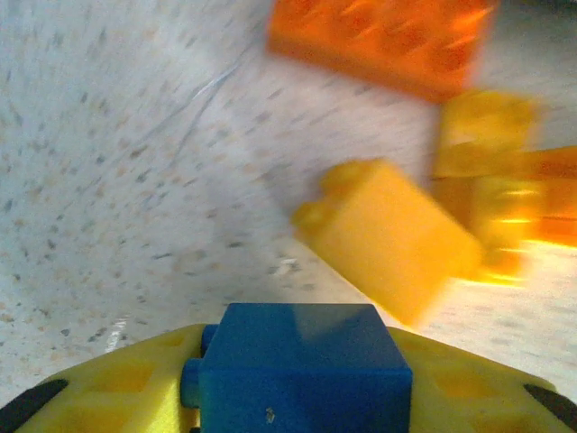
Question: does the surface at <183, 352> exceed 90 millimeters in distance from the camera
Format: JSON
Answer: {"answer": false}

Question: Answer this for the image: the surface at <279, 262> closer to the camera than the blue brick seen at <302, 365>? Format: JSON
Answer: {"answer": false}

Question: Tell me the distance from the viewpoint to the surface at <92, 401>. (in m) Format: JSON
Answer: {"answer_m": 0.057}

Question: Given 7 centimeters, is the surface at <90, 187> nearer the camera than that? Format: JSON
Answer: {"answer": false}

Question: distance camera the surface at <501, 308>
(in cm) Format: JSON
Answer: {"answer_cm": 13.4}

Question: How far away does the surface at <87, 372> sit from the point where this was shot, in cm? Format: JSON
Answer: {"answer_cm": 6.6}

